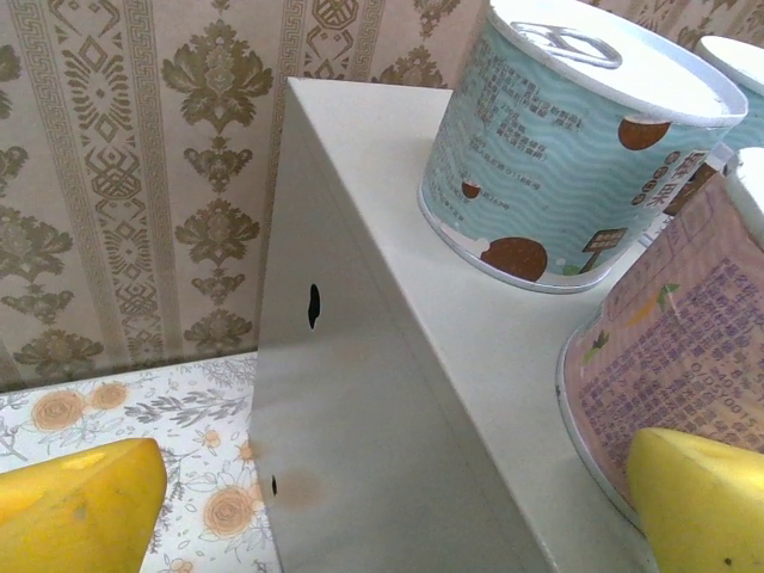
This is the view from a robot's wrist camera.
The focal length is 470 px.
Which way, right or left, is the wrong direction to pan the camera to centre the pink can at (681, 382)?
=> left
Which gripper side, right or left, should face away from the pink can at (681, 382) for a sideways push, as the camera sees it?
=> left
